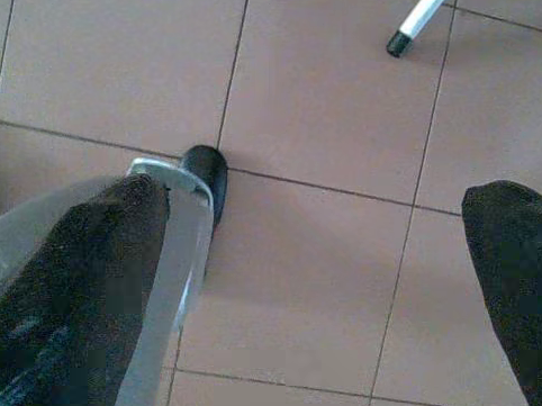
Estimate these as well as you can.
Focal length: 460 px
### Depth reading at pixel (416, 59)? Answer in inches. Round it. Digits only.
25

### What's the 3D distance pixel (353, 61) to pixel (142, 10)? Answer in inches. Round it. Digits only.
12

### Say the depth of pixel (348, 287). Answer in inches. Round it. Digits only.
26

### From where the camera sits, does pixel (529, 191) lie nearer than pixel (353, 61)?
yes

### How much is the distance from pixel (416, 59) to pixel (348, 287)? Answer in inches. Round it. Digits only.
14

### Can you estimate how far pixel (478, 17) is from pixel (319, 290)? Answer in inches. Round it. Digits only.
18

